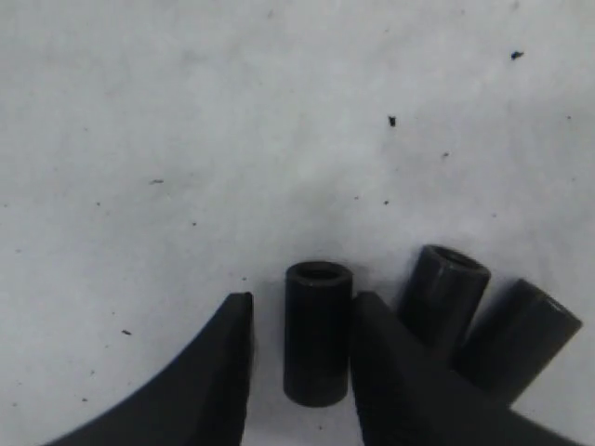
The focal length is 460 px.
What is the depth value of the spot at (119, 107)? ~12.4 cm.
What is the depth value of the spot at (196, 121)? ~12.3 cm.
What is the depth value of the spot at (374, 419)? ~9.4 cm.
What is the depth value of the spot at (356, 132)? ~12.1 cm.
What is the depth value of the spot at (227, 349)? ~8.6 cm.
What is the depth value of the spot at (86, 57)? ~12.2 cm.
